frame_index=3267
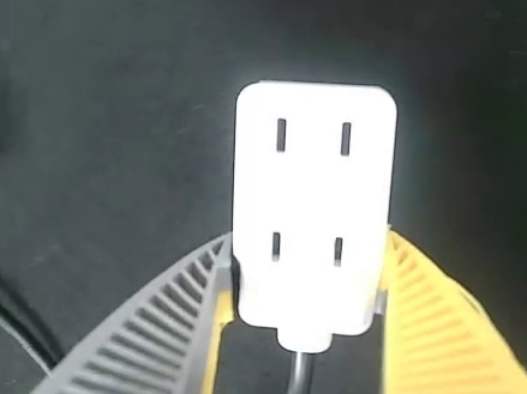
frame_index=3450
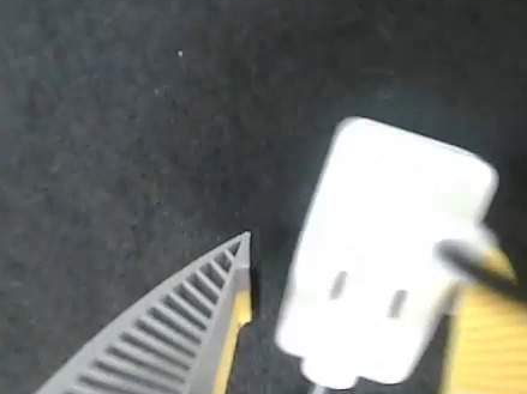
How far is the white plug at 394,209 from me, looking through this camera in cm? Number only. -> 10.8
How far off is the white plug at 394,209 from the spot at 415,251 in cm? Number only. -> 1.0
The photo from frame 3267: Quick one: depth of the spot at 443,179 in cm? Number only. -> 17.1
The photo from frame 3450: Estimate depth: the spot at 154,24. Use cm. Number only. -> 12.4
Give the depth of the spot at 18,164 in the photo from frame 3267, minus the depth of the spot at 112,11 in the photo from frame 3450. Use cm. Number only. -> 5.5
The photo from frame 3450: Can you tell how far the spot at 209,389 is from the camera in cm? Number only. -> 9.7
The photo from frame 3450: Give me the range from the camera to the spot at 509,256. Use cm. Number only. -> 12.5
